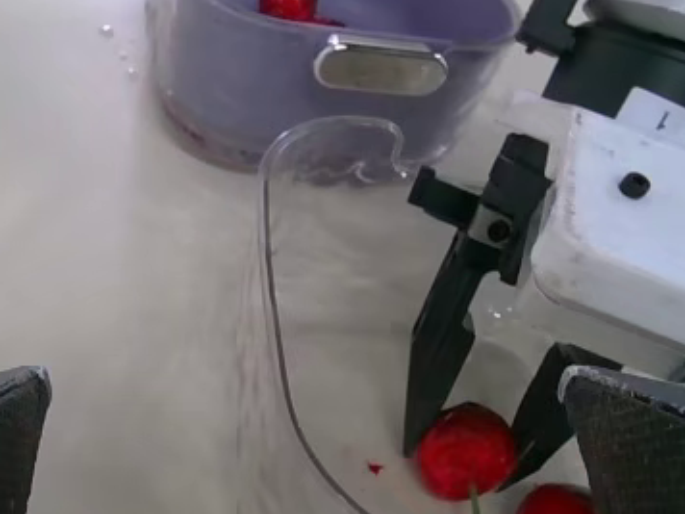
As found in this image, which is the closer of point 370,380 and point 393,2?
point 370,380

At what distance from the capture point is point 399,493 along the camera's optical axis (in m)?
0.237

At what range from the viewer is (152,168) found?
12.19 inches

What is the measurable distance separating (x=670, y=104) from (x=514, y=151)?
38 millimetres

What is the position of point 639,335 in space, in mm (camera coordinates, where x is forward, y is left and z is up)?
(153, -57, -16)

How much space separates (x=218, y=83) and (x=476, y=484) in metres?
0.177

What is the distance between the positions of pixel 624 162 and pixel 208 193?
0.186 meters

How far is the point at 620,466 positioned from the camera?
0.091m

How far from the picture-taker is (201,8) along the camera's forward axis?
0.929 ft

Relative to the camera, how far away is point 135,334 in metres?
0.247

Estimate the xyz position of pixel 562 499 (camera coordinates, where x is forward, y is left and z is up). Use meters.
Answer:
(0.230, -0.066, -0.073)

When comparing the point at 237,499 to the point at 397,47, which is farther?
the point at 397,47

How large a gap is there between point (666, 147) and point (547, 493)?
4.52 inches

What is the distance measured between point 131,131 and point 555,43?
7.08 inches

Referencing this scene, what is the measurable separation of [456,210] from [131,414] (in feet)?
0.395

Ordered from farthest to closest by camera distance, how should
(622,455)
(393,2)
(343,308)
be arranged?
(393,2) > (343,308) > (622,455)

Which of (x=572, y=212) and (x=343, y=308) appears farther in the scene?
(x=343, y=308)

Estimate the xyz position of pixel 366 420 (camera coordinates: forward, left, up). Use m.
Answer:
(0.253, -0.008, -0.055)

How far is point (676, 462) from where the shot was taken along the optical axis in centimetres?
8.0

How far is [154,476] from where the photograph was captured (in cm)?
21.4

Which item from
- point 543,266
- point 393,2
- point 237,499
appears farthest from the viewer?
point 393,2

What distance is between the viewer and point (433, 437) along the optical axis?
0.240 meters

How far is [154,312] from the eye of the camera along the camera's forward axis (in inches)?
10.09
